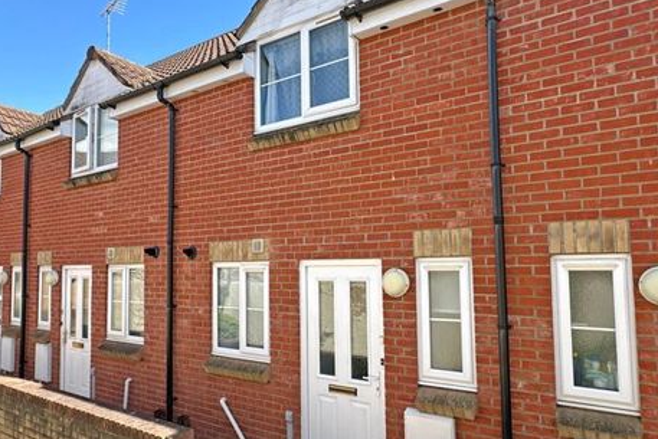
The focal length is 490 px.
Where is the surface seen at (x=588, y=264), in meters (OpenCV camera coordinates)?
(2.05, 0.35, 3.79)

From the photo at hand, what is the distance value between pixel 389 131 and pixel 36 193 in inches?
317

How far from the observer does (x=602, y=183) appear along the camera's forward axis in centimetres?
377

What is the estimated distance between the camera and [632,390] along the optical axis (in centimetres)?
354

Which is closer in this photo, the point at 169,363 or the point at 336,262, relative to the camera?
the point at 336,262

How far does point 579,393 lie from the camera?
12.3 feet

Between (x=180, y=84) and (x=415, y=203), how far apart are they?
4.09m

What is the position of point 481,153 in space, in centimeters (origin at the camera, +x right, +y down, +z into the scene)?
(138, -59, 437)

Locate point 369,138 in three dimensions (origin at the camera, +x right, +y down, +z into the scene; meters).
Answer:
(0.43, -0.84, 5.12)

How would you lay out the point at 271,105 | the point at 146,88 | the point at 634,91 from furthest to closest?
the point at 146,88 → the point at 271,105 → the point at 634,91

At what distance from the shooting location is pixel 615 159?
374cm

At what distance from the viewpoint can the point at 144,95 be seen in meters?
7.54

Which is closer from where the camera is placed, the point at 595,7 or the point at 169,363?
the point at 595,7

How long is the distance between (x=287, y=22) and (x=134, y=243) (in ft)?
13.4

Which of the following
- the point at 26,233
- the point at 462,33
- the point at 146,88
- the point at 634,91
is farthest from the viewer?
the point at 26,233

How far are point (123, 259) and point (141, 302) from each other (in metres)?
0.76

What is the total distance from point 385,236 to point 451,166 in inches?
37.7

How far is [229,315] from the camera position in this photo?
20.8 ft

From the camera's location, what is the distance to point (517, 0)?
170 inches

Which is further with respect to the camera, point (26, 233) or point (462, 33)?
point (26, 233)

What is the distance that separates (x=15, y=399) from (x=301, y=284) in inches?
134

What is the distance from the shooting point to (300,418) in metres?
5.37

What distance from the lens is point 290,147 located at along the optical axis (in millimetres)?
5773
